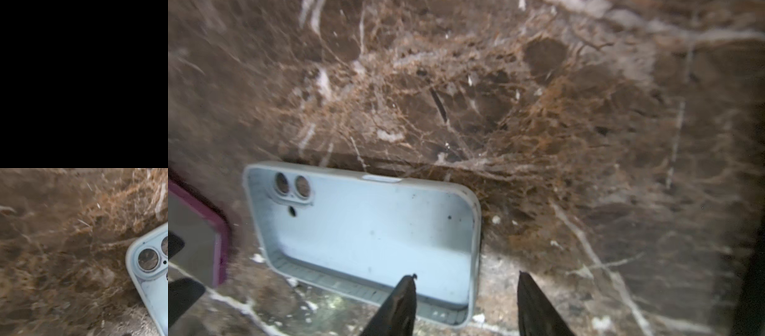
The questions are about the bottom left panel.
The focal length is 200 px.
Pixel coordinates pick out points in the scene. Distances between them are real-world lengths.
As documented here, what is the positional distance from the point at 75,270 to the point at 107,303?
0.091ft

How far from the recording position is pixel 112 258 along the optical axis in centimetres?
13.6

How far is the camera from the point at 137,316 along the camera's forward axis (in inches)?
5.36

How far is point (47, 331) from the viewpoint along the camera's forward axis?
0.145 m

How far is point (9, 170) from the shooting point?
14.1cm

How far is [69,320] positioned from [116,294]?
0.031 metres

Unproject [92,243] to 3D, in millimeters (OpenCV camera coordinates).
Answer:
(6, -5, 137)

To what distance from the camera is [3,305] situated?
14.7 centimetres

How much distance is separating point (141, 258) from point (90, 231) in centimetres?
3.6

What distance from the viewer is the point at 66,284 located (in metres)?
0.141

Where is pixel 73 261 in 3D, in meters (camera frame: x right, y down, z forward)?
(-0.005, 0.005, 0.139)

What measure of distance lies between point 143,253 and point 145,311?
3.6 centimetres

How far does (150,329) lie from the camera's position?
136 millimetres

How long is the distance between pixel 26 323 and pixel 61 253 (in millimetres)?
42

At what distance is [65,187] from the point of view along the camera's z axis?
0.137 metres

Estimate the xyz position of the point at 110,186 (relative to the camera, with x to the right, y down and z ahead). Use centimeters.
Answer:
(1.6, -3.9, 13.3)

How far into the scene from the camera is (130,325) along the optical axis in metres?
0.137

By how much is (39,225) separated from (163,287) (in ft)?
0.280
